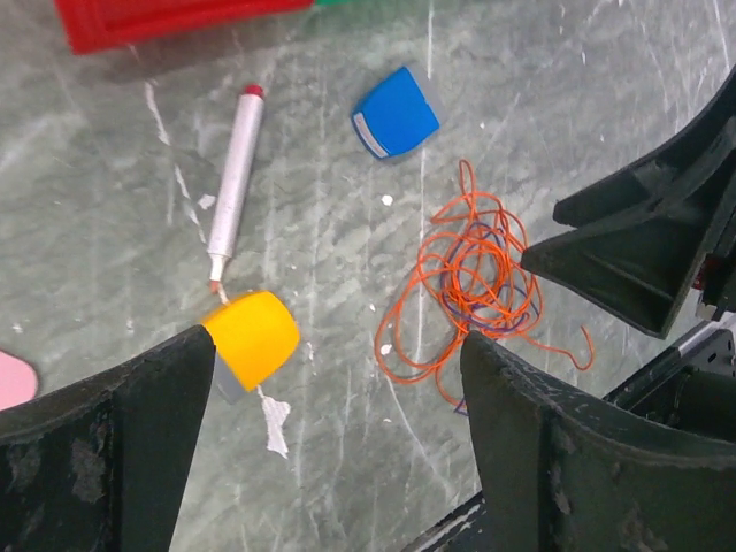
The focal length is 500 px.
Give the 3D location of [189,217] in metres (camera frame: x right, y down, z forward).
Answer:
(-0.093, -0.030, 0.256)

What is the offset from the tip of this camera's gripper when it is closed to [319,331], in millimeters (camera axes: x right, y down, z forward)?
(-19, 15, 147)

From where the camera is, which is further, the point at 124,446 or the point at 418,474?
the point at 418,474

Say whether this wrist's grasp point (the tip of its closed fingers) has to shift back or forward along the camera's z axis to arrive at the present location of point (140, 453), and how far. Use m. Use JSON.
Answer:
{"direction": "back", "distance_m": 0.052}

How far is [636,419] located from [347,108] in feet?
0.84

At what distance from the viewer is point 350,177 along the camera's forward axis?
303 millimetres

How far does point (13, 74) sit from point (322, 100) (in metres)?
0.15

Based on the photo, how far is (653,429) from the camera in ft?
0.26

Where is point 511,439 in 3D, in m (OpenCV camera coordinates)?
(0.029, 0.033, 0.101)

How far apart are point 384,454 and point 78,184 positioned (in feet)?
0.78

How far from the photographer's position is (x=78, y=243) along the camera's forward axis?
0.758 feet

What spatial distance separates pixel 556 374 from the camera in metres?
0.40

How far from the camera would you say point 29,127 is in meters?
0.22

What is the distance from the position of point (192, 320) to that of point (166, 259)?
0.03m

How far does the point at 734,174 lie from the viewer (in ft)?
0.62

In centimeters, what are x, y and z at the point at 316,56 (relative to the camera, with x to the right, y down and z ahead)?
(-3.0, -12.8, 28.9)

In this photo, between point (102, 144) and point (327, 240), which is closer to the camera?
point (102, 144)

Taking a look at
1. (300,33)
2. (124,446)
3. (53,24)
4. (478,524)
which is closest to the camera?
(124,446)

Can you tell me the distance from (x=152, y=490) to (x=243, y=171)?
7.40 inches

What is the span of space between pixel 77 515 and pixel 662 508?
80 mm

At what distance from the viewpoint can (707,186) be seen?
0.662ft

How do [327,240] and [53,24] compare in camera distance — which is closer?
[53,24]

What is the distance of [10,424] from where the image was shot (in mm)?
74

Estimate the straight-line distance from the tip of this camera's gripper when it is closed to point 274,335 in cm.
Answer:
11.9

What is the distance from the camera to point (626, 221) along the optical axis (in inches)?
8.96

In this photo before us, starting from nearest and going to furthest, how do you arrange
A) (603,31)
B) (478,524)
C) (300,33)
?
(300,33) < (478,524) < (603,31)

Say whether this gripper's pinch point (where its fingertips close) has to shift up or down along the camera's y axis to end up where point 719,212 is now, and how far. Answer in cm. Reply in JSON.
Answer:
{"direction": "up", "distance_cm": 4.4}
